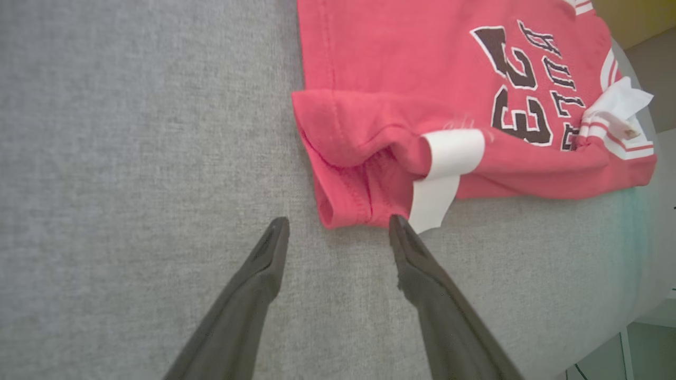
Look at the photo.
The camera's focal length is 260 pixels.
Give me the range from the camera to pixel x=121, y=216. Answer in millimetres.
93 mm
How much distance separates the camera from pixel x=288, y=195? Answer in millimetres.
118 mm
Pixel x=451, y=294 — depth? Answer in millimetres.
70 mm
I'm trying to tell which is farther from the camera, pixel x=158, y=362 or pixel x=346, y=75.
Pixel x=346, y=75
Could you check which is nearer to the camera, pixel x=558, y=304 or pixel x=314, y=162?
Pixel x=314, y=162
